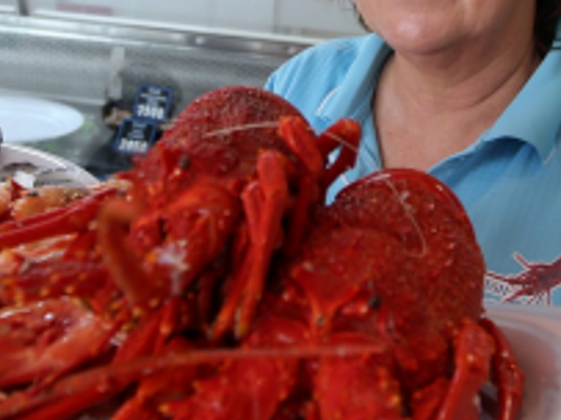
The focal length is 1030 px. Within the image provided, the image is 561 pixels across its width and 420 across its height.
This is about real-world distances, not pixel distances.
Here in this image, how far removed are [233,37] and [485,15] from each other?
184cm

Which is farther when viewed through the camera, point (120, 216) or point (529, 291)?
point (529, 291)

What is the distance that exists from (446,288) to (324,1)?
7.92 ft

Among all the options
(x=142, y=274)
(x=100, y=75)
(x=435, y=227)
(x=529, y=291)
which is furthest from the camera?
(x=100, y=75)

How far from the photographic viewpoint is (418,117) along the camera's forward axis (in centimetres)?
157

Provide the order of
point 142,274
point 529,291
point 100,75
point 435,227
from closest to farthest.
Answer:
1. point 142,274
2. point 435,227
3. point 529,291
4. point 100,75

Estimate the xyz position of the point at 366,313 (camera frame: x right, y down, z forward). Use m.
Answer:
(0.06, 0.08, 0.86)

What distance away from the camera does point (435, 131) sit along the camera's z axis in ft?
5.12

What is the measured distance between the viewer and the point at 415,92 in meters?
1.57

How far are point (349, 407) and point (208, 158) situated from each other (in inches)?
10.4

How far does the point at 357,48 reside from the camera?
67.5 inches

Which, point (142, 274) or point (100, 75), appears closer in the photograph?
point (142, 274)

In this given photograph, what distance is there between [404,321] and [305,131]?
209 millimetres

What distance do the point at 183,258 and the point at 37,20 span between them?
2.49 meters

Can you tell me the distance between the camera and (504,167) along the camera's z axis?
1477mm

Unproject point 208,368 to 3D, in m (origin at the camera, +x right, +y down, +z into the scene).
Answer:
(-0.06, 0.12, 0.83)

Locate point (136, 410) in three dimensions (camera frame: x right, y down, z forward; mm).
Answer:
(-109, 151, 784)

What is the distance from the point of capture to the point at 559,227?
140cm

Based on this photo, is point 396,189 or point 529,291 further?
point 529,291

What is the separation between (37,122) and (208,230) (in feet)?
6.89

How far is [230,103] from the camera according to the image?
1.06 meters

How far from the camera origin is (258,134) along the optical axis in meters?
1.00

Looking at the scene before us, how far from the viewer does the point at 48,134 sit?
2765 millimetres
